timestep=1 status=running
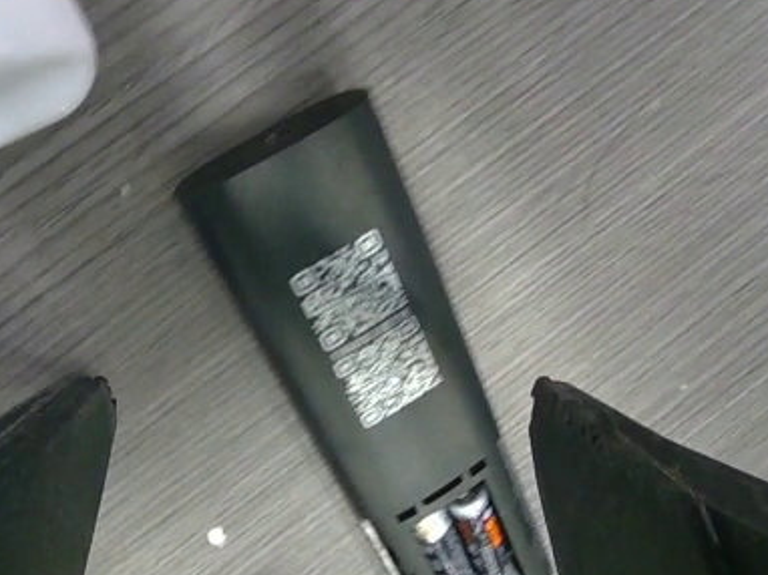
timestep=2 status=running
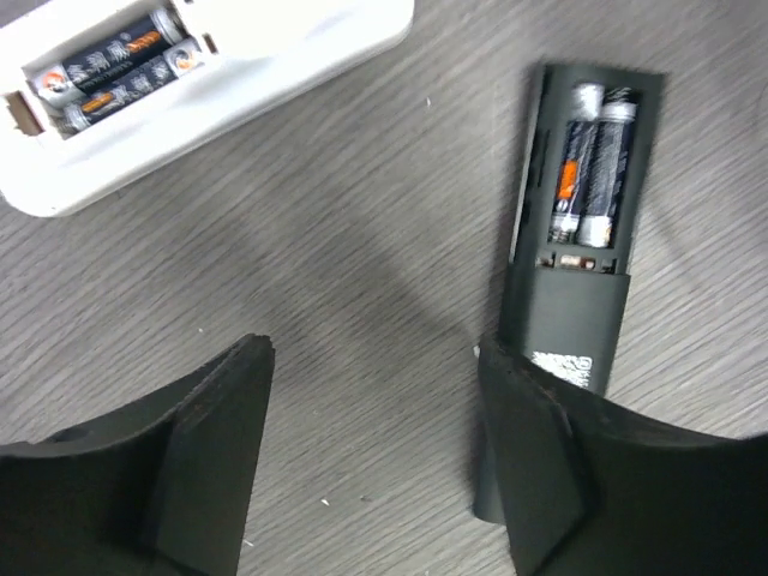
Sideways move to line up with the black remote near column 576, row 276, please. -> Right 6.2 centimetres.
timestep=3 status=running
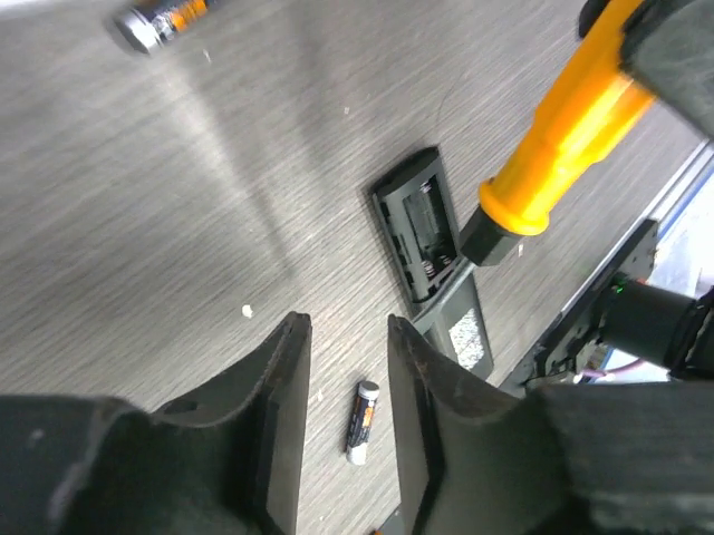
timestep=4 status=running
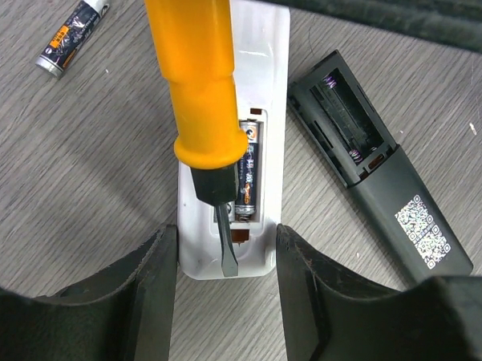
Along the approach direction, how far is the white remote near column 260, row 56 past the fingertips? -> About 5.2 centimetres.
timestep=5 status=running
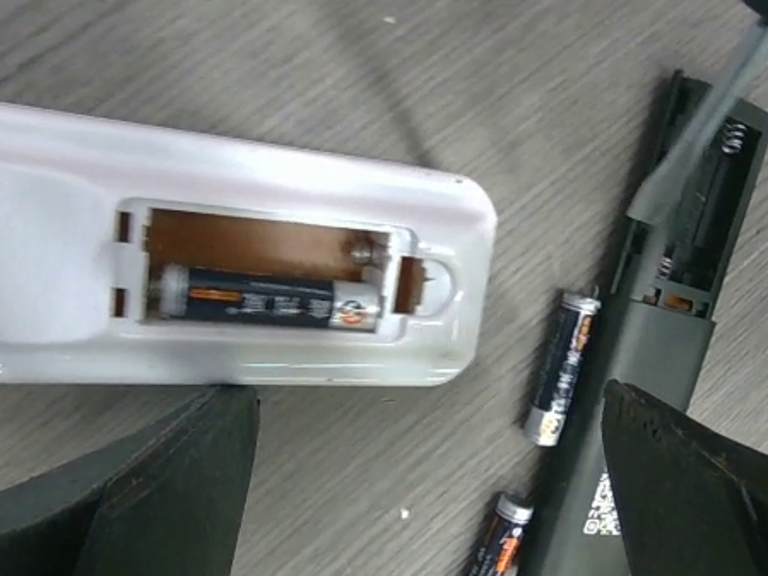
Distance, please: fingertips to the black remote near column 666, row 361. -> About 7.5 centimetres.
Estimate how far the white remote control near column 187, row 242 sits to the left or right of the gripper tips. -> Left 4.4 centimetres.
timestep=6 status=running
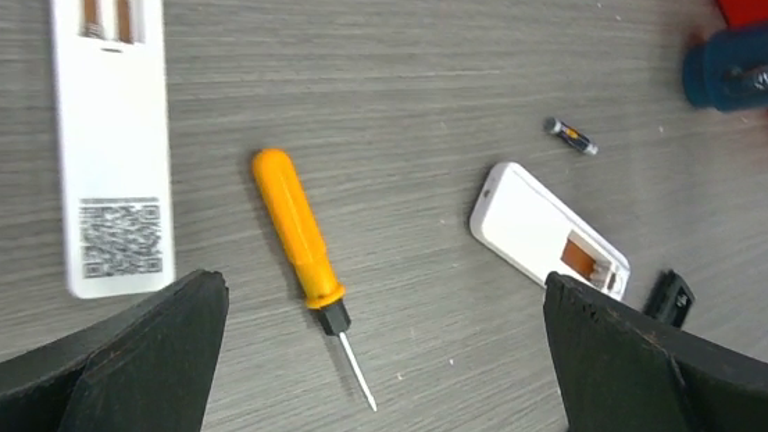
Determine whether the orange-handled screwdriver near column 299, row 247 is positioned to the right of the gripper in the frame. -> No.
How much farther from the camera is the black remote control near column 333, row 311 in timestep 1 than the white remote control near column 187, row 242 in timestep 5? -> 3.1 centimetres.
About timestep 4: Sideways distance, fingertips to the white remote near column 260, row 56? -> Right 1.5 centimetres.
